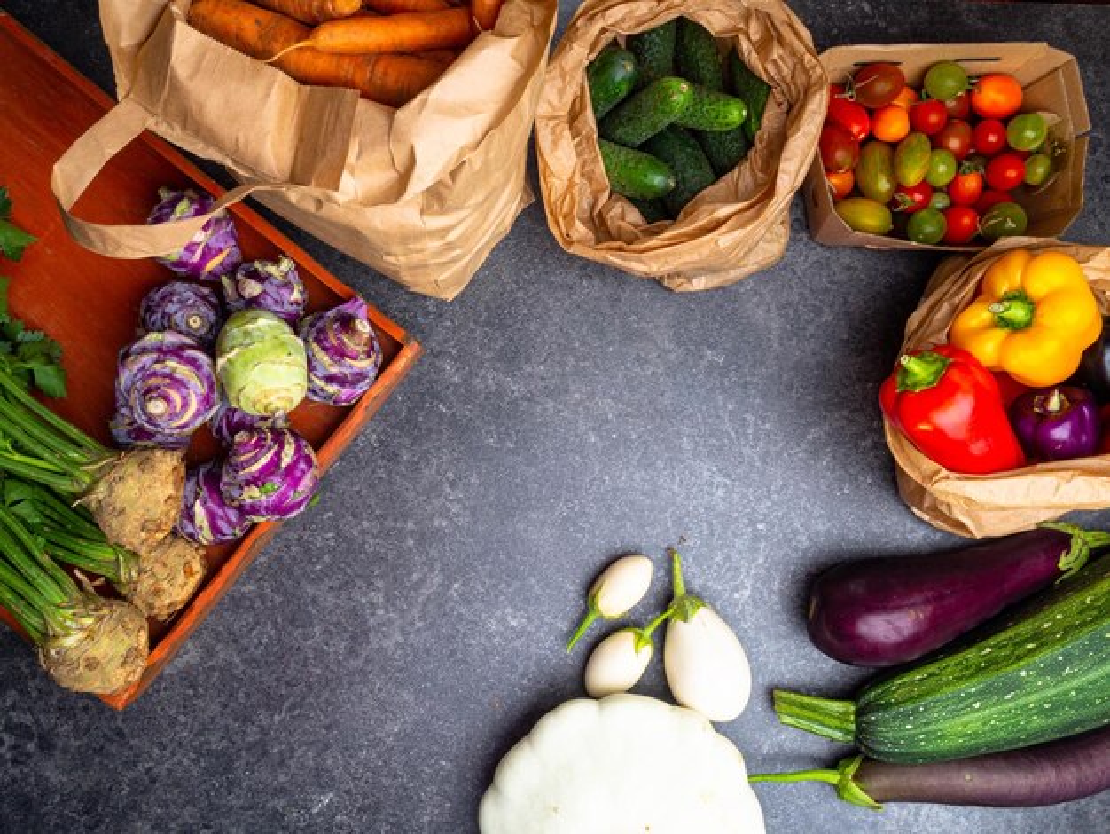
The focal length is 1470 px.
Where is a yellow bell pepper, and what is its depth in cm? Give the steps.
Location: (1031, 318)
Edge pixels: (956, 346), (1091, 290)
Size in the image = √((1091 − 956)² + (346 − 290)²) = 146 px
Physical size ≈ 9.5 cm
Depth = focal length × physical size ÷ size in the image = 1470 × 9.5 ÷ 146 = 95.7 cm
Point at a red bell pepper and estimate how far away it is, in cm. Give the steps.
Location: (951, 412)
Edge pixels: (899, 362), (1016, 467)
Size in the image = √((1016 − 899)² + (467 − 362)²) = 157 px
Physical size ≈ 10.2 cm
Depth = focal length × physical size ÷ size in the image = 1470 × 10.2 ÷ 157 = 95.5 cm
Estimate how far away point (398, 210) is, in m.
0.877
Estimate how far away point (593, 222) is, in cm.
102.1
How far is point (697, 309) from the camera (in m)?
1.085
